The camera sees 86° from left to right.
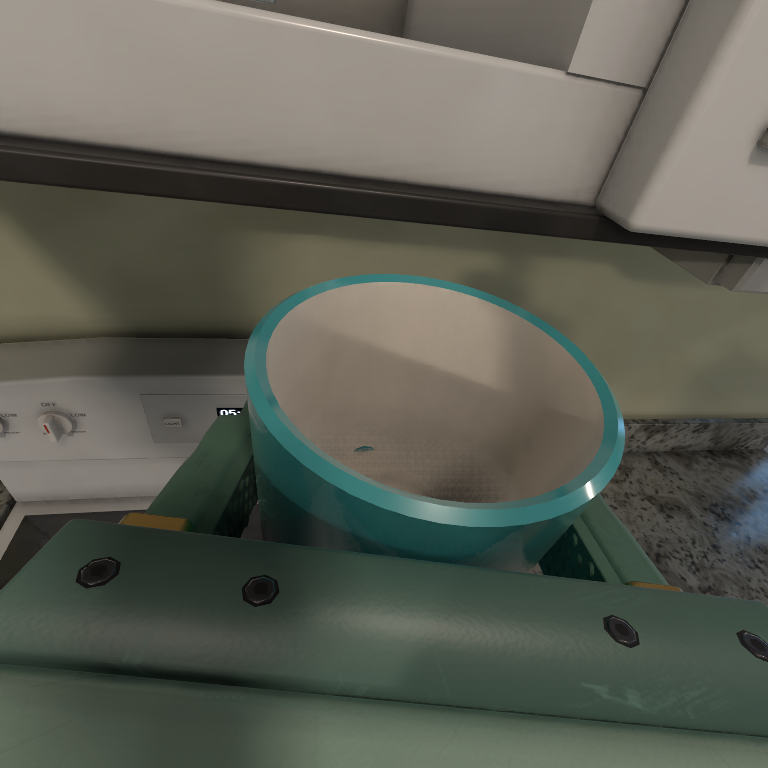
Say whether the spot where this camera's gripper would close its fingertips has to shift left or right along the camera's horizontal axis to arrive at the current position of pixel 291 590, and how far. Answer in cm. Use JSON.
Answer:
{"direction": "left", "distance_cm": 1.7}

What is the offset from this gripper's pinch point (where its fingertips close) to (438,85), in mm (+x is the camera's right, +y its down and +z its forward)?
(16, -126, 4)

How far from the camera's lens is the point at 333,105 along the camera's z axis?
155mm

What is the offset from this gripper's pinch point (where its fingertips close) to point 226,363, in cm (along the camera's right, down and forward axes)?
(-22.4, -4.2, 42.4)

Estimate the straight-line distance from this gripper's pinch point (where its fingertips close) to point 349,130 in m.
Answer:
0.114

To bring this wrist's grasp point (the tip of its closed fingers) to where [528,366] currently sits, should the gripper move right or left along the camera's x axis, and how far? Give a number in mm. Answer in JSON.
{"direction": "right", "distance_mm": 36}

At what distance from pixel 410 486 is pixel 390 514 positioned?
0.112 meters

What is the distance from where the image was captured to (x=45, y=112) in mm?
143

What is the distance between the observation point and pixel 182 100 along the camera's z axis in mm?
147

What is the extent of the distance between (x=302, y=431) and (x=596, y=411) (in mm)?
83

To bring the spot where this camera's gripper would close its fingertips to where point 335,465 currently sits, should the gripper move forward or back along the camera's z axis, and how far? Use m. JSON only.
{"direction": "back", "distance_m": 0.089}

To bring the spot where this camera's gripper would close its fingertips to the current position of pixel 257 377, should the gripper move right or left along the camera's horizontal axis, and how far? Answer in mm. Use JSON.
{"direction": "left", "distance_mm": 27}

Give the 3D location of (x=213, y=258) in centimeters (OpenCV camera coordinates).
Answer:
(-22.8, -16.8, 55.3)

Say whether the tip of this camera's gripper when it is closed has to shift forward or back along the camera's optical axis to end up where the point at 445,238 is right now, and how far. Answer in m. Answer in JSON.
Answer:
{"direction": "forward", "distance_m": 0.433}

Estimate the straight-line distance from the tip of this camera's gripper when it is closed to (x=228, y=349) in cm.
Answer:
50.8

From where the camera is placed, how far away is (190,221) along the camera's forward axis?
51.8cm

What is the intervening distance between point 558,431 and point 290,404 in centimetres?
7.1

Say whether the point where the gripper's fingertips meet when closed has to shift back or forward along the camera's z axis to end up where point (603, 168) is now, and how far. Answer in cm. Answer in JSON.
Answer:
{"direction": "forward", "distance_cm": 3.4}

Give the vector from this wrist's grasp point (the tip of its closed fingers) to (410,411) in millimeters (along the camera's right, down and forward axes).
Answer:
(5, -4, -4)

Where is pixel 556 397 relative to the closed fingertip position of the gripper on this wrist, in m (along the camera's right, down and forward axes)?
(0.040, -0.010, -0.046)
